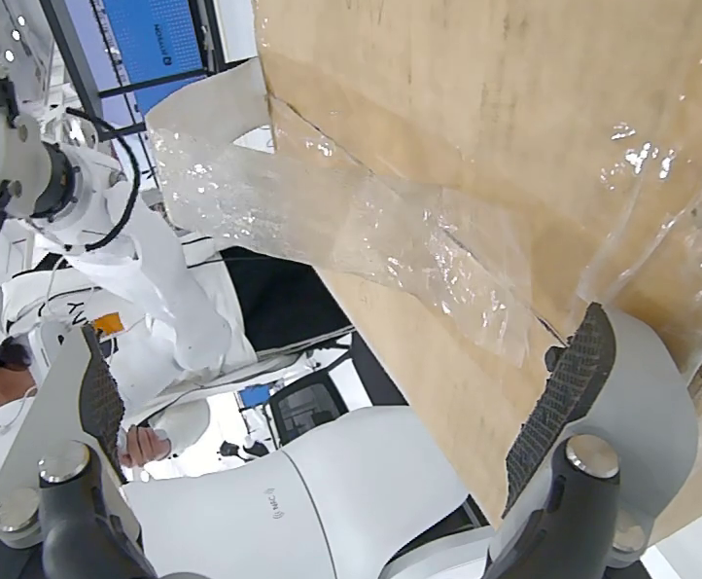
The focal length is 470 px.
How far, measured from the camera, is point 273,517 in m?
0.506

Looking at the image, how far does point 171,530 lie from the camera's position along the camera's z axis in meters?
0.492

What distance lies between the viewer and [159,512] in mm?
508

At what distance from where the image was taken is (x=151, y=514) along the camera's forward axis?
50.5 centimetres

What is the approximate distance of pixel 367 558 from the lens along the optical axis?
0.488m
